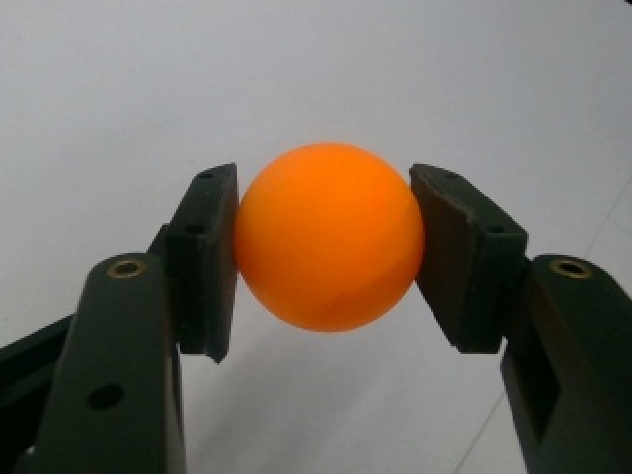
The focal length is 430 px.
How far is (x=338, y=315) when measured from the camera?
9.9 cm

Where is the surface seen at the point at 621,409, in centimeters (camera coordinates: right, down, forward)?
(3.6, 2.0, 5.2)

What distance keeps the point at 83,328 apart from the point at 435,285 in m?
0.074

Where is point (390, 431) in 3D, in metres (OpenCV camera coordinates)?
(0.026, 0.069, 0.153)

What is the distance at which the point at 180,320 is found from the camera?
0.083m

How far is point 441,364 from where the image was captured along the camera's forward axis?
17.1 centimetres

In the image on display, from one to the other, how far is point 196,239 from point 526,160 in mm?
224

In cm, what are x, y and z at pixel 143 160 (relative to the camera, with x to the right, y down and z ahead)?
(-7.6, -3.3, 18.3)

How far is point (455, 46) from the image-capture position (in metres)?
0.288

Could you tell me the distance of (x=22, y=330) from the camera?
13.8 centimetres

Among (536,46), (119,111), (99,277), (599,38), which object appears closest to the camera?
(99,277)

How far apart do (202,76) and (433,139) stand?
0.127 metres

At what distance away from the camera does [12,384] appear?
0.066 metres

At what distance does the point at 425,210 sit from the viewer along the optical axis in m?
0.105

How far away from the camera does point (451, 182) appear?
0.104 metres

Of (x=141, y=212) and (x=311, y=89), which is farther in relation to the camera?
(x=311, y=89)

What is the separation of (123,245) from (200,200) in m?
0.086

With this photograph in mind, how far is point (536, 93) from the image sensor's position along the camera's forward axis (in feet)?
0.931

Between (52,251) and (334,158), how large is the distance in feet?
0.387

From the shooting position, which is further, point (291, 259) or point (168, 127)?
point (168, 127)

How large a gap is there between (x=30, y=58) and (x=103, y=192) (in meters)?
0.087

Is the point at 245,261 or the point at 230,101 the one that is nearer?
the point at 245,261

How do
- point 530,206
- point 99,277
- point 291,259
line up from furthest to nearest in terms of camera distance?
point 530,206, point 291,259, point 99,277
